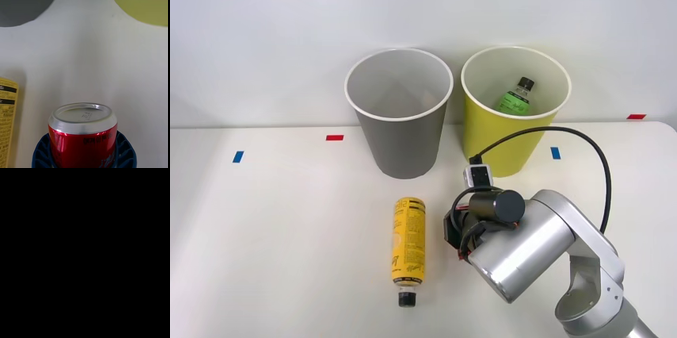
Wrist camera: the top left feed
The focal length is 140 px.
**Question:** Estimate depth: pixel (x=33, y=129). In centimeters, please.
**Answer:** 17.6 centimeters

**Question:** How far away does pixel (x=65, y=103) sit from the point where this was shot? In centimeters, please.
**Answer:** 17.9 centimeters

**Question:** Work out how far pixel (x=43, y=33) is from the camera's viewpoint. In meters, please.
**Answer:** 0.201 meters

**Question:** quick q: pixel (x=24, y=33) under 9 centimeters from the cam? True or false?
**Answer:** false

